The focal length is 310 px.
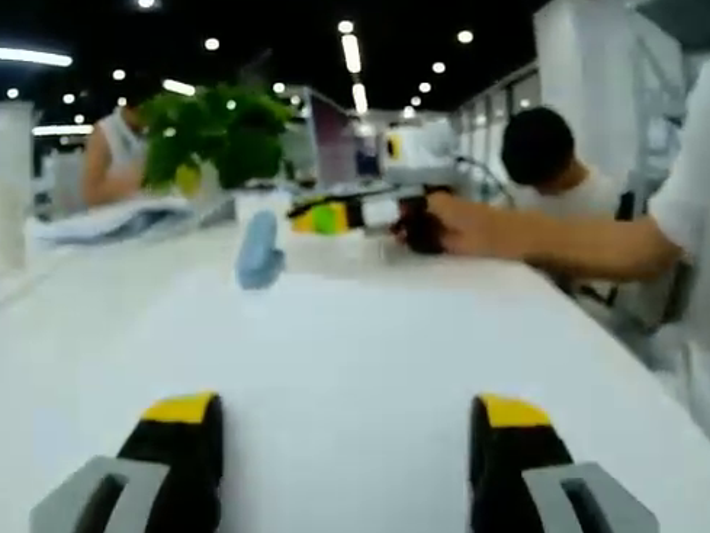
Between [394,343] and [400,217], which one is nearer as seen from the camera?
[394,343]

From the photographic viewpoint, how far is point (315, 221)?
11.19 inches

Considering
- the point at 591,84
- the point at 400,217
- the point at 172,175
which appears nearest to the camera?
the point at 400,217

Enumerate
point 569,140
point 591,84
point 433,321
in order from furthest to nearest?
point 591,84 > point 569,140 > point 433,321

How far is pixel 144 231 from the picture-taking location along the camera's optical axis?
1.389 ft

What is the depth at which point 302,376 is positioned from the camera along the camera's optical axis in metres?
0.142

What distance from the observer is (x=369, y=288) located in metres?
0.249

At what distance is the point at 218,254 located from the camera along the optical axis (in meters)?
0.332

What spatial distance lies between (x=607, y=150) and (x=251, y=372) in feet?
8.608

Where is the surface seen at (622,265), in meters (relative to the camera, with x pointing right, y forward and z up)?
(0.313, 0.264, -0.001)

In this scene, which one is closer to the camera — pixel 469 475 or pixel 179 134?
pixel 469 475

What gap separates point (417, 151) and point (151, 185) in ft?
1.644

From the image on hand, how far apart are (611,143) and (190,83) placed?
585.5 centimetres

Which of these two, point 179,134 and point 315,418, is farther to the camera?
point 179,134

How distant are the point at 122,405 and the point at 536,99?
4854mm

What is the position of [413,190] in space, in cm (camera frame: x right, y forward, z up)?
(5.9, 30.7, 7.7)

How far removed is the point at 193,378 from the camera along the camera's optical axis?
0.132 m

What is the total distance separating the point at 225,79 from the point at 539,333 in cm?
568.2

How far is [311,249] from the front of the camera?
358mm

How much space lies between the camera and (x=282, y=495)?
79mm

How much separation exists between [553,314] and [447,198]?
6.74 inches

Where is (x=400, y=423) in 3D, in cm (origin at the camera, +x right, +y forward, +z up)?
(1.8, 11.4, -6.4)

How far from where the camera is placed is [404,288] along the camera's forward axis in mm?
250
